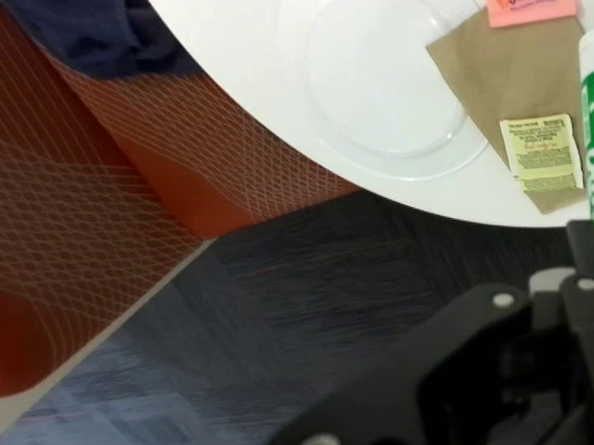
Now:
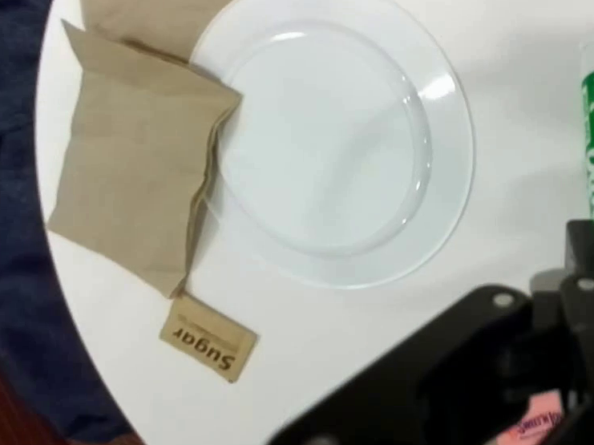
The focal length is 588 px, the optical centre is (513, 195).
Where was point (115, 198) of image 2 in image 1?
out of view
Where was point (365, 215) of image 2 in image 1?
out of view
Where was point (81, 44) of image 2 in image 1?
out of view
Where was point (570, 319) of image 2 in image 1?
on the gripper
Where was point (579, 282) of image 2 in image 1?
on the gripper
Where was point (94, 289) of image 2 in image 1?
out of view
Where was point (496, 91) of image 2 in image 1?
out of view
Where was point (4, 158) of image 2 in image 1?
out of view
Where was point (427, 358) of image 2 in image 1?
on the gripper
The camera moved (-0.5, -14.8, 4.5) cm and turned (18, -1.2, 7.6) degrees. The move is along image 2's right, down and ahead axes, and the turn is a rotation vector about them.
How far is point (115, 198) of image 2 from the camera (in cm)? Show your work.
Same point in image 1: out of view, so can't triangulate
Depth ≈ 38.4 cm
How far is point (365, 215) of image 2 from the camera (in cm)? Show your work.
Same point in image 1: out of view, so can't triangulate
Depth ≈ 35.6 cm
